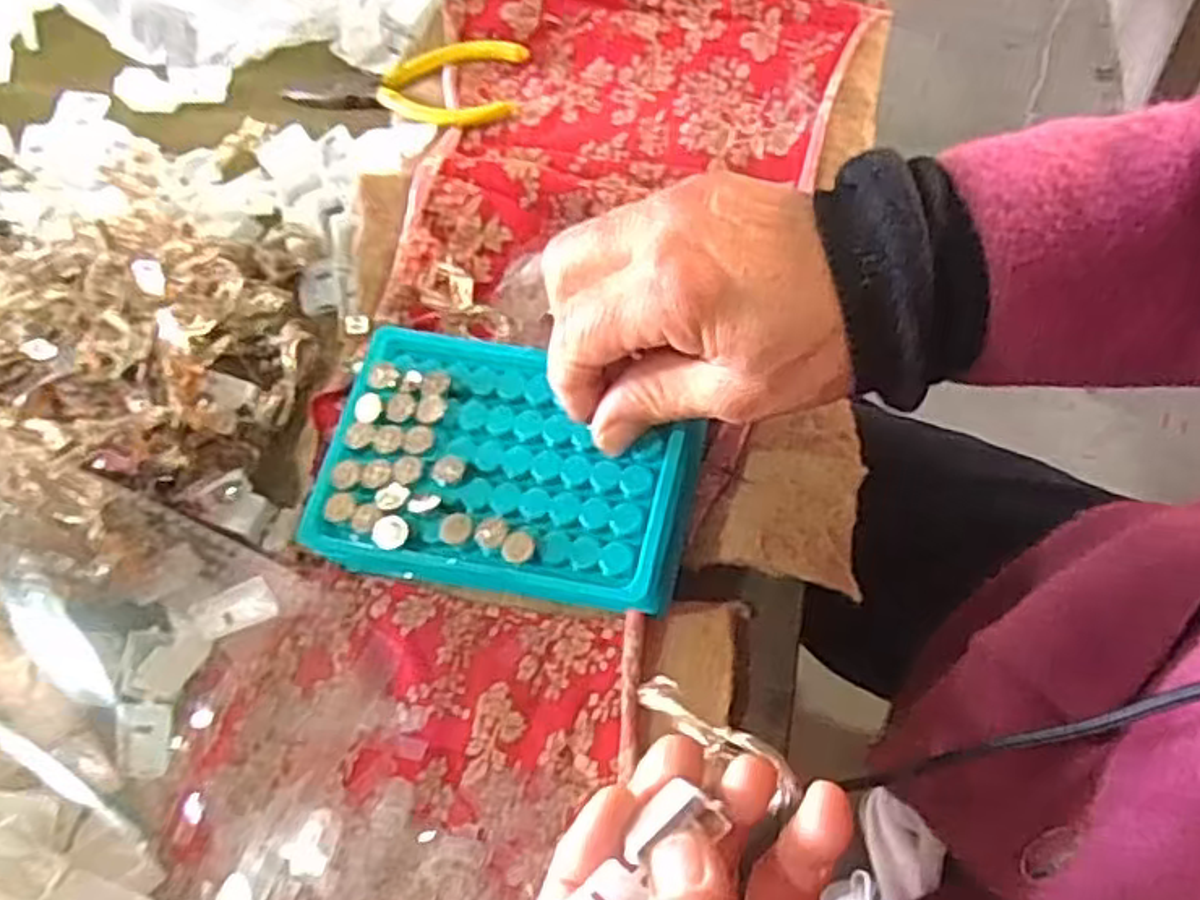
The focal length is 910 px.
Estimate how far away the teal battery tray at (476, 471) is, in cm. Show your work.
Edges: (329, 443), (691, 503)
Real size parallel to the image plane: about 14.0 cm
Apparent size = sqrt((691 - 329)^2 + (503 - 443)^2) = 367 px
Distance = focal length * real size / apparent size = 910 * 14.0 / 367 = 34.7 cm
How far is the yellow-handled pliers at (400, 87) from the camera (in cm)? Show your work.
Edges: (286, 100), (510, 100)
Real size parallel to the image plane: about 11.2 cm
Apparent size = 510 - 286 = 224 px
Distance = focal length * real size / apparent size = 910 * 11.2 / 224 = 45.5 cm
